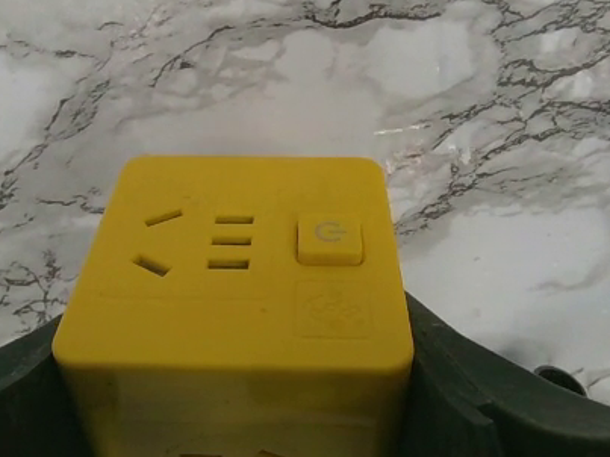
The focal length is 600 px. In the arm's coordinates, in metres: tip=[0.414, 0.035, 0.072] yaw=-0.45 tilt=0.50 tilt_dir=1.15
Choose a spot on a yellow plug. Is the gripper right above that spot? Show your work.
Yellow plug: at (233, 347)
Spot straight below the gripper: (254, 299)
Gap right in the picture ~ 0.000 m
Gap up in the picture ~ 0.019 m, ignoring height (the point only appears below the landing spot because of the viewpoint)
Picture right, in the arm's axes = (cos(yaw), sin(yaw)) = (cos(-0.45), sin(-0.45)) = (0.900, -0.435)
Picture up, in the arm's axes = (-sin(yaw), cos(yaw)) = (0.435, 0.900)
Move = gap right * picture right + gap up * picture up = 0.000 * (0.900, -0.435) + 0.019 * (0.435, 0.900) = (0.008, 0.017) m
Target = tip + move = (0.414, 0.035) + (0.008, 0.017) = (0.422, 0.052) m
Distance to move = sqrt(0.008**2 + 0.017**2) = 0.019 m
Lined up (within 0.02 m)? 0.019 < 0.02, so yes
